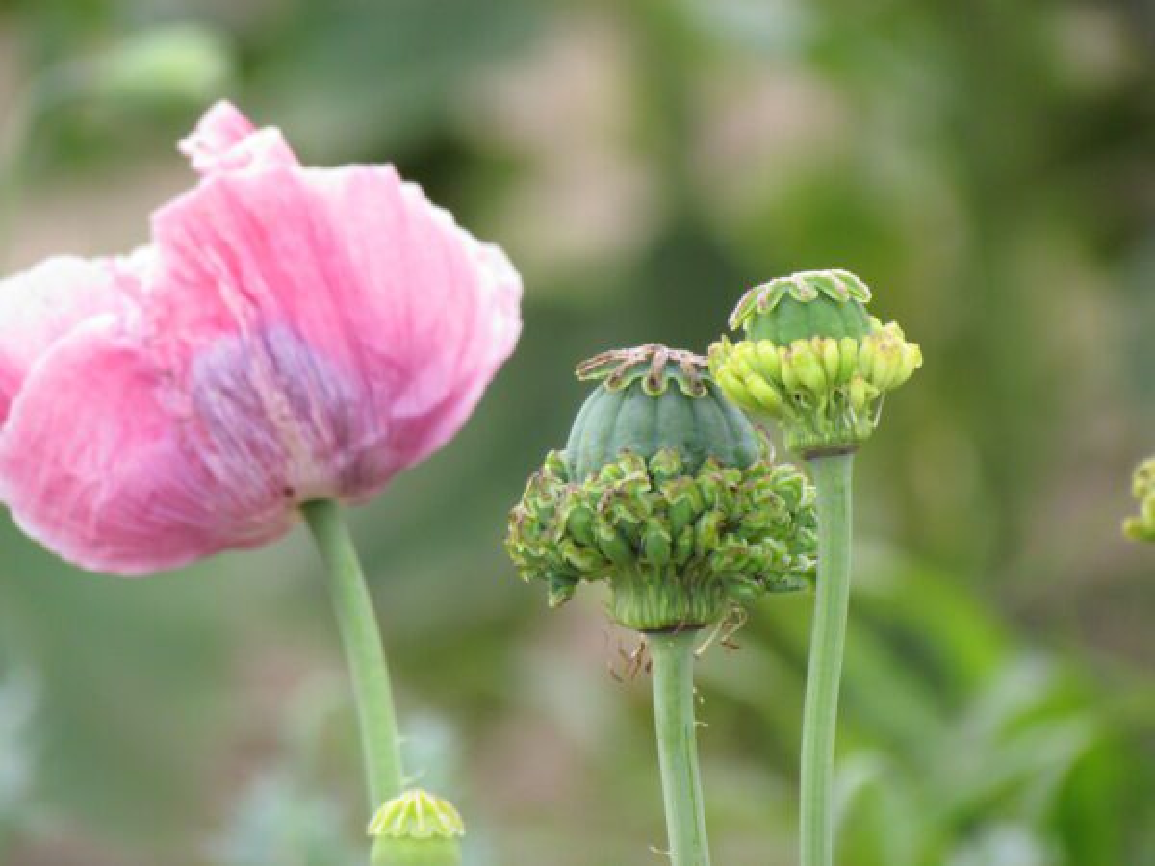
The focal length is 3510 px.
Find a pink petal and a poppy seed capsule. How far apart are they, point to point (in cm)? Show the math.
Pink petal: pixel (345, 291), depth ≈ 56.5 cm
Poppy seed capsule: pixel (665, 501), depth ≈ 49.1 cm
Gap in the image plane ≈ 5.9 cm
Depth gap = 56.5 − 49.1 = 7.4 cm
Distance = √(gap in the image plane² + depth gap²) = √(5.9² + 7.4²) = 9.5 cm
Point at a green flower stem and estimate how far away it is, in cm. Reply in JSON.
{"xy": [359, 651], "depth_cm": 54.0}
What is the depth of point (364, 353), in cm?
57.1
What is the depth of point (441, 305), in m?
0.568
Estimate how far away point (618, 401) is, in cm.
50.2
